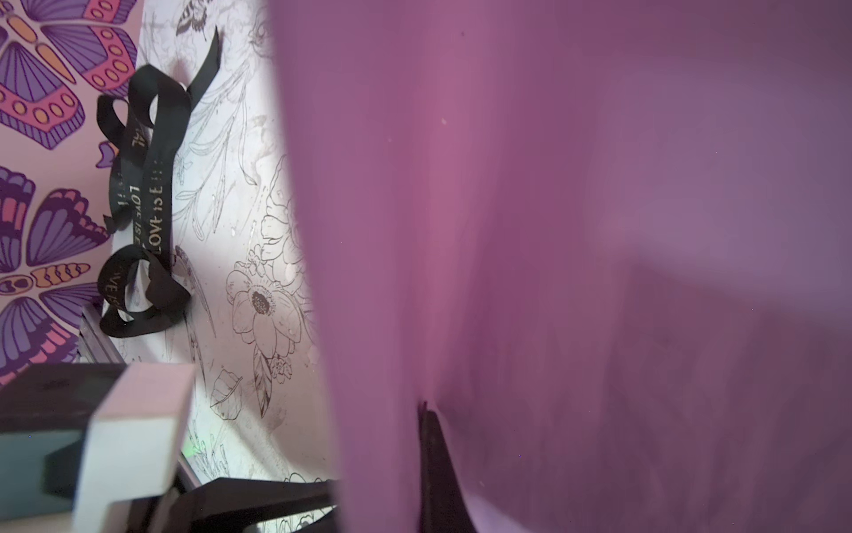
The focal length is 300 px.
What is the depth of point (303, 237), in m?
0.208
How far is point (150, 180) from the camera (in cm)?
29.9
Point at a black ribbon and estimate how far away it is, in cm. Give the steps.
Pixel: (143, 165)
Opposite edges: (126, 336), (160, 71)
Apparent span = sqrt((160 - 126)**2 + (336 - 71)**2) = 267 px
Actual span ~ 26.9 cm
Depth = focal length * actual span / apparent span = 300 * 26.9 / 267 = 30.2 cm
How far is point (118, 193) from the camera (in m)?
0.322
